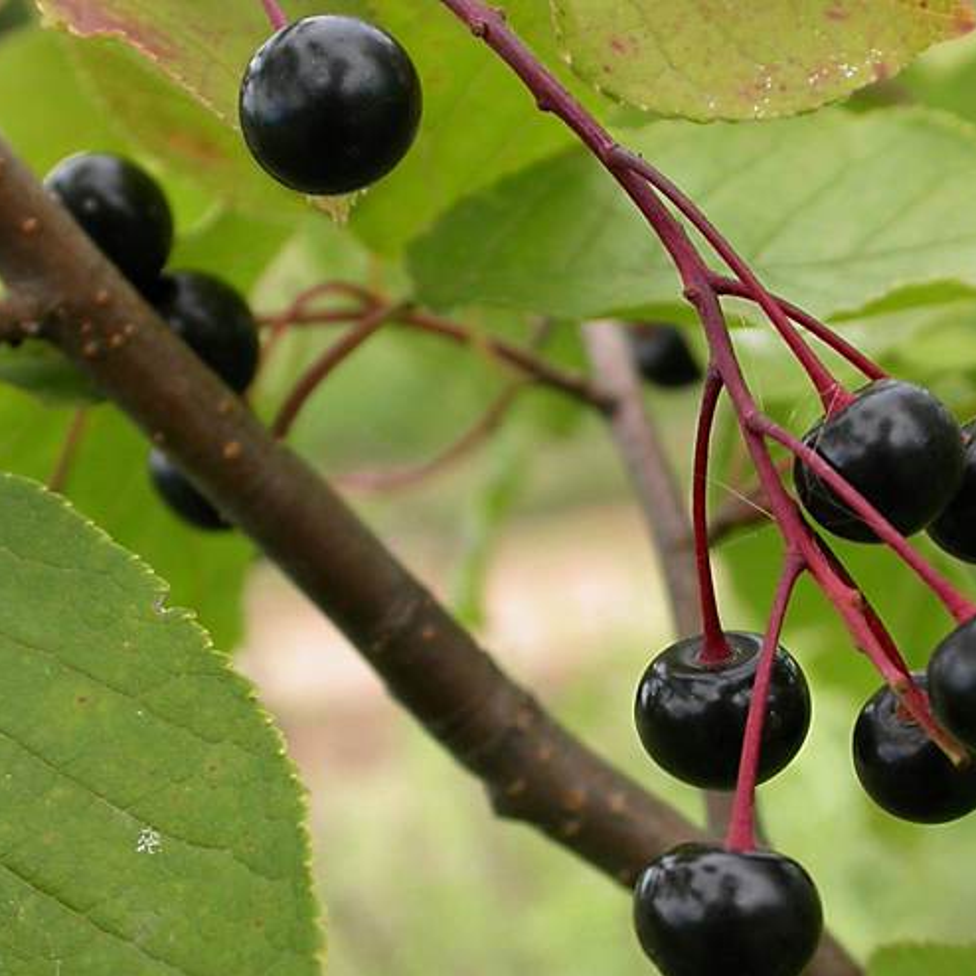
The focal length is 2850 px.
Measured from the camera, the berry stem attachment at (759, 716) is 13.1 cm away.
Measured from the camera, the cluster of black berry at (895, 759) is 13.3 cm away.
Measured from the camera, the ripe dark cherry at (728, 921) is 12.9 cm away.
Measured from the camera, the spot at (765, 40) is 13.9 cm away.
